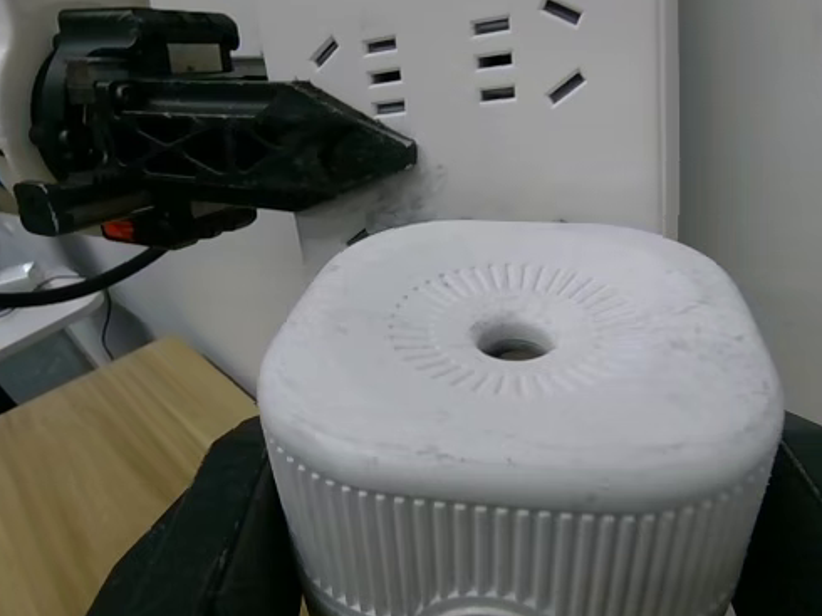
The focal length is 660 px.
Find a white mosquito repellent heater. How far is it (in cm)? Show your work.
Position in the image: (515, 432)
Opposite edges: (263, 428), (757, 513)
Size in the image = sqrt((757 - 263)^2 + (513 - 428)^2) = 501 px
Real size ≈ 5.1 cm
Depth = focal length * real size / size in the image = 660 * 5.1 / 501 = 6.7 cm
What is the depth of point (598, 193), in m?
0.13
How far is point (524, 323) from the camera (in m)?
0.08
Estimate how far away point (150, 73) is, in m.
0.16
